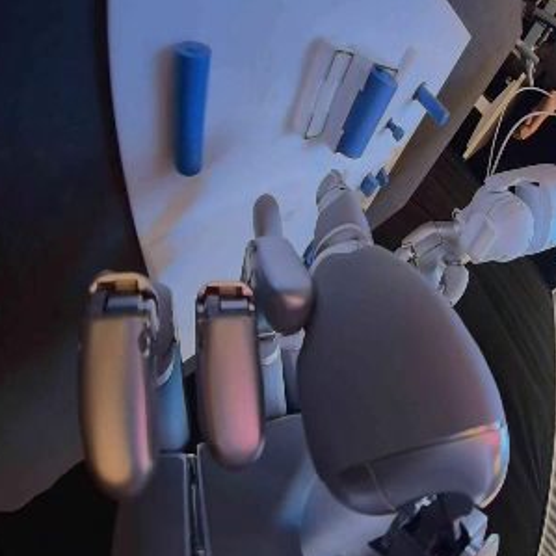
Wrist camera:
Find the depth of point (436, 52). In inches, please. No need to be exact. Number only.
7
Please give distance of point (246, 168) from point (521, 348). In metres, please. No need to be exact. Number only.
2.12
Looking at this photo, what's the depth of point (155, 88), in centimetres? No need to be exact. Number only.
9
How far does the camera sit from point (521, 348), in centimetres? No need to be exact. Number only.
122
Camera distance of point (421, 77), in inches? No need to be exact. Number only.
8
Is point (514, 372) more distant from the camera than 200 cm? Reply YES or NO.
NO
